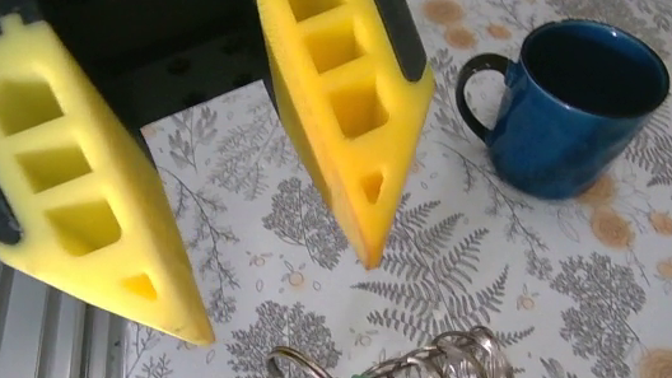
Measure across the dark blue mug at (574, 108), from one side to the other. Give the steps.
True size ≈ 9.5 cm
Edge pixels: (528, 35), (609, 163)
Size in the image = √((609 - 528)² + (163 - 35)²) = 151 px
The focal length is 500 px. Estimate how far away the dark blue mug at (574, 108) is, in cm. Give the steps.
Distance from the camera = focal length · true size / size in the image = 500 · 9.5 / 151 = 31.5 cm
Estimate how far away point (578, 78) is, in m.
0.340
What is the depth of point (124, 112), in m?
0.138
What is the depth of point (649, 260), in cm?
32.7
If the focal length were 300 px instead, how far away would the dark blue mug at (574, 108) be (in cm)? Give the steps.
Distance from the camera = focal length · true size / size in the image = 300 · 9.5 / 151 = 18.9 cm
